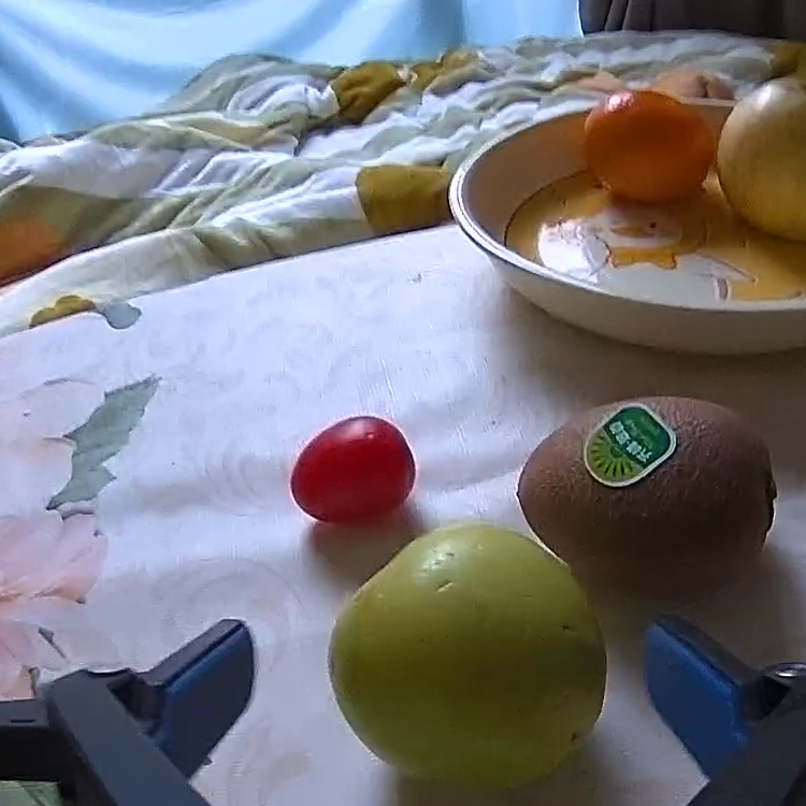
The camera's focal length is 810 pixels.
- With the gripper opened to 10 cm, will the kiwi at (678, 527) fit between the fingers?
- yep
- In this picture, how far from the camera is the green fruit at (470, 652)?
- Estimated at 13.2 cm.
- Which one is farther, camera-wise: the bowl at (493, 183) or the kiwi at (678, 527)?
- The bowl.
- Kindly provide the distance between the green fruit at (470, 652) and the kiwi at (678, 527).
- 6.3 cm or so.
